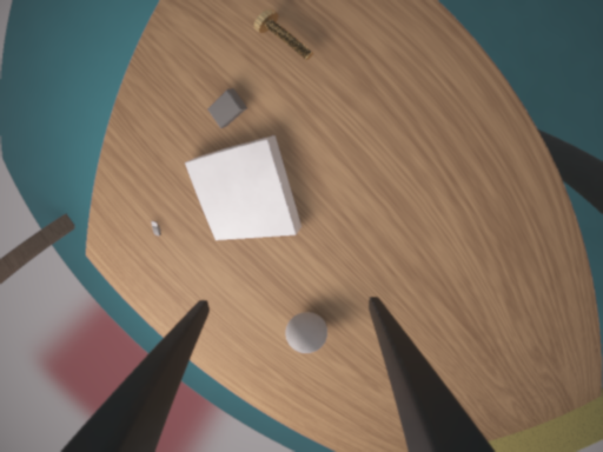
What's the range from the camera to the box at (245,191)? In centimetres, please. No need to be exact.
Maybe 33 cm.
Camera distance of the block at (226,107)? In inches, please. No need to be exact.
It's about 11 in away.
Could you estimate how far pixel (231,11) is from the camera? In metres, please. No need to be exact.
Roughly 0.24 m from the viewpoint.
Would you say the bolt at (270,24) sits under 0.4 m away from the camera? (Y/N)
Y
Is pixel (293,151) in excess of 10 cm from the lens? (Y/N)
Y
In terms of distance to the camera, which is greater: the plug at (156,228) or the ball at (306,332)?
the plug
